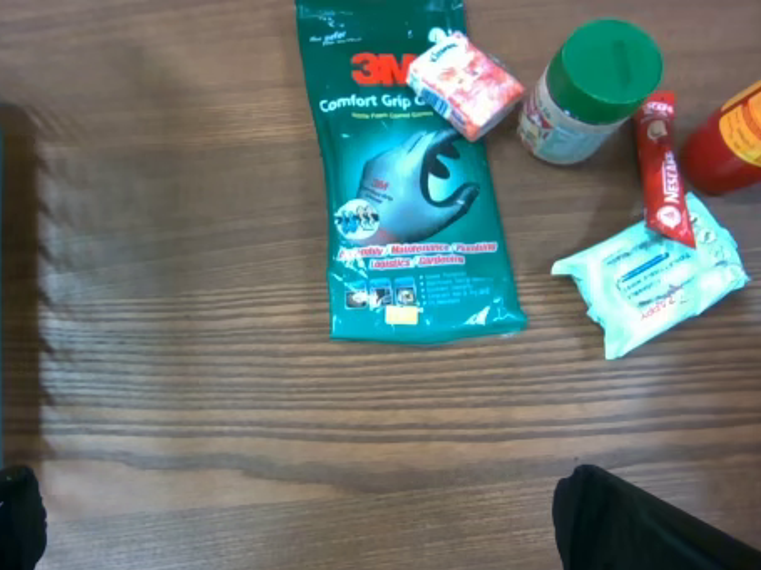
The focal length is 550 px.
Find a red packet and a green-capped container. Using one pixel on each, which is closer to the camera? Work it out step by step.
Red packet: at (653, 119), depth ~ 40.9 cm
Green-capped container: at (601, 77), depth ~ 34.6 cm
Compare the depths: 34.6 < 40.9
Closer to the camera: green-capped container
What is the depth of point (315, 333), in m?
0.394
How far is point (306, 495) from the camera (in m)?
0.367
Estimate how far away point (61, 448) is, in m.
0.377
